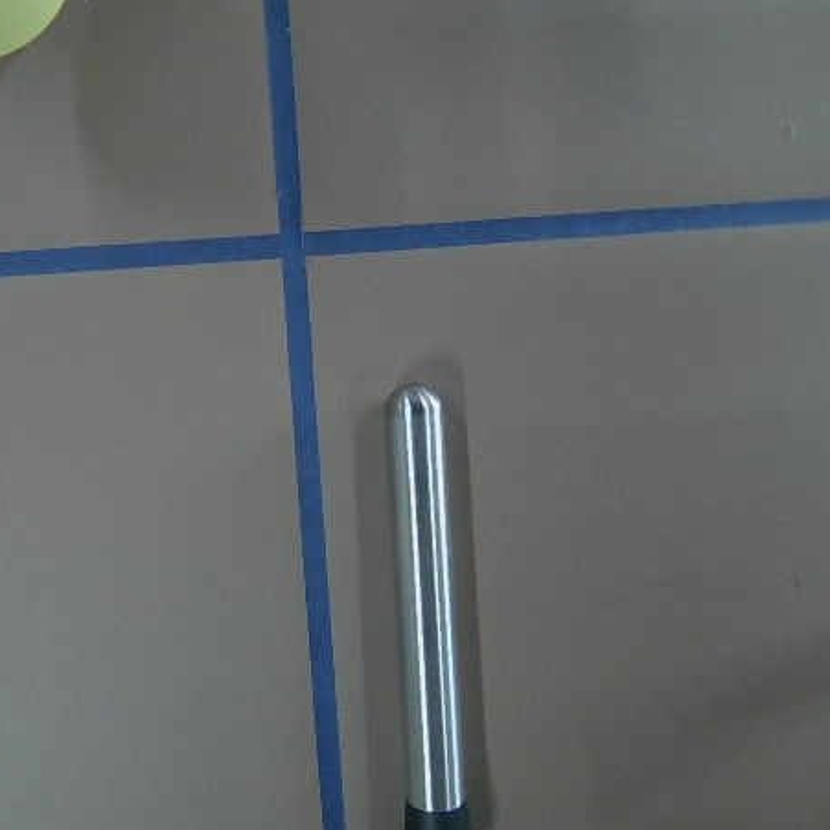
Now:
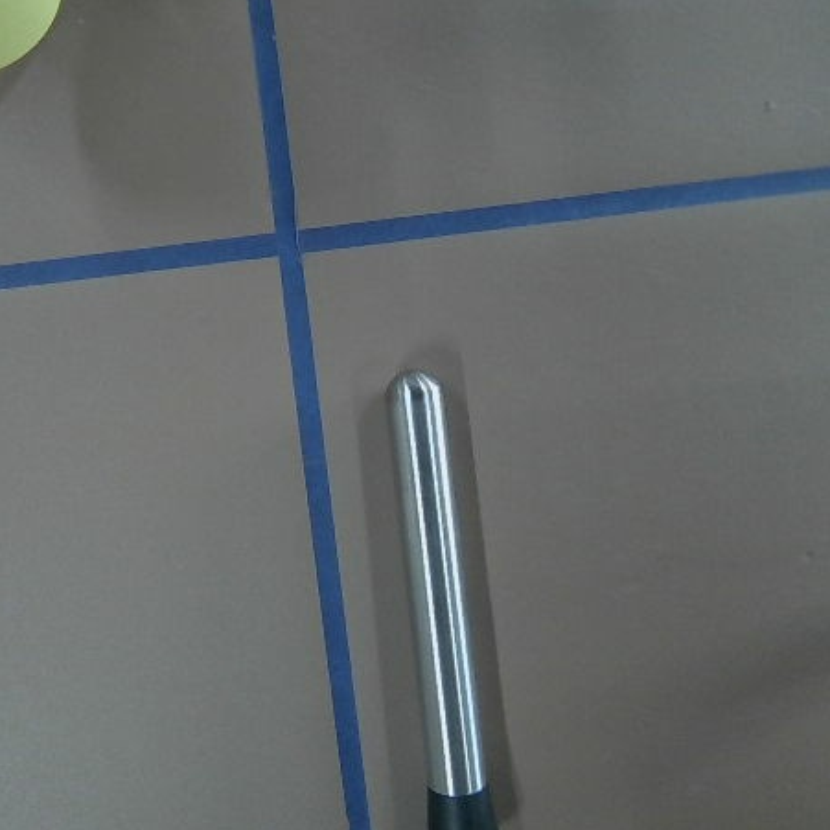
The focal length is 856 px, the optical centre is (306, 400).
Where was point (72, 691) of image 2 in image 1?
[50, 692]
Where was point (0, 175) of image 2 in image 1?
out of view
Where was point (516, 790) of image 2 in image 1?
[492, 805]
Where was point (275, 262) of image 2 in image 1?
[277, 264]
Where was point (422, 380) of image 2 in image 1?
[423, 394]
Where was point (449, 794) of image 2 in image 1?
[428, 809]
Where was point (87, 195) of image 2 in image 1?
[85, 185]
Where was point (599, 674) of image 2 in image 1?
[581, 694]
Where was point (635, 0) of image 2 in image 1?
[662, 14]
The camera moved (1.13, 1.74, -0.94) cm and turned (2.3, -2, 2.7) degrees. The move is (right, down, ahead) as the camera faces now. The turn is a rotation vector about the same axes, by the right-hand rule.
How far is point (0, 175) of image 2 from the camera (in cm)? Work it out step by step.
Same point in image 1: out of view, so can't triangulate
Depth by eye ~ 35.5 cm
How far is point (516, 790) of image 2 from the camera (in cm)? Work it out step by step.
Same point in image 1: (492, 805)
Lens distortion: small
Without the rotation = (492, 805) rotated by (-2.3, 2, -2.7) degrees = (548, 841)
Shift in y = 841 - 790 = 51 px
Pixels from centre = 841 - 400 = 441 px
Depth = (focal length * move down - pixels from centre * move ahead) / shift = (856 * 1.74 - 441 * (-0.94)) / 51 = (1489.44 - (-414.54)) / 51 = 1903.98 / 51 = 37.3 cm
